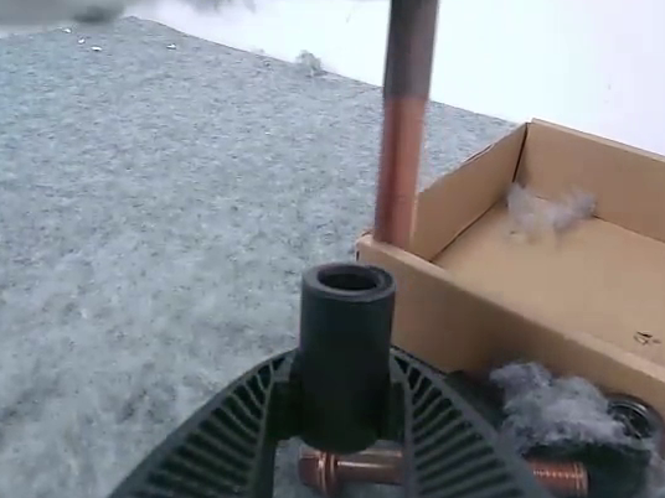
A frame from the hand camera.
Measured across, the black sleeve at (345,338) comes to 2 cm.
Going straight from the black sleeve at (345,338) to the dark sleeve at (632,419) covers 9 cm.
Measured along its longest side, the black sleeve at (345,338) is about 4 cm.
